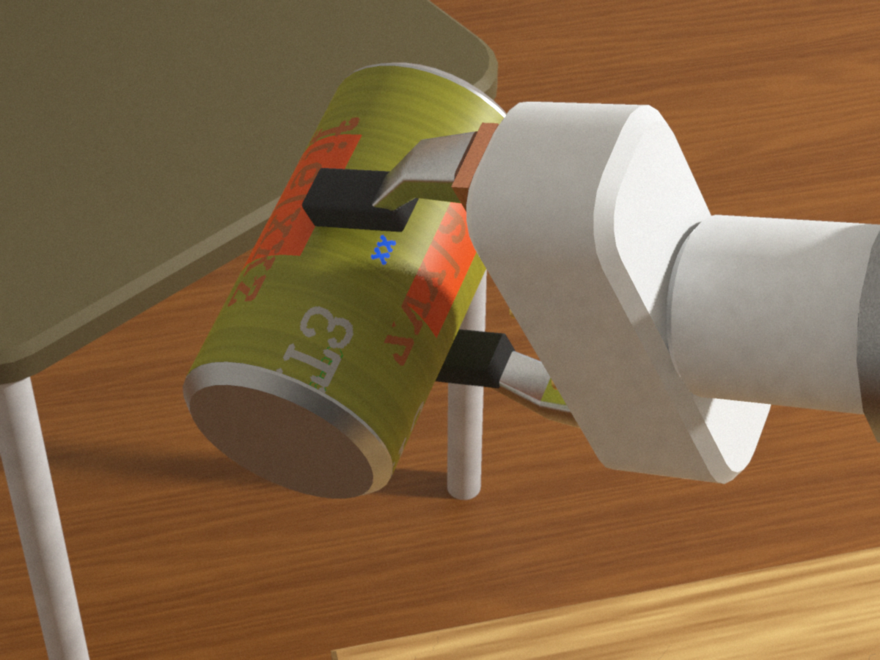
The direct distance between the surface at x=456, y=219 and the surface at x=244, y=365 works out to 81 millimeters.
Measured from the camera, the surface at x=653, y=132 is 557 millimeters away.
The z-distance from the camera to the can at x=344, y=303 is 607 millimeters.
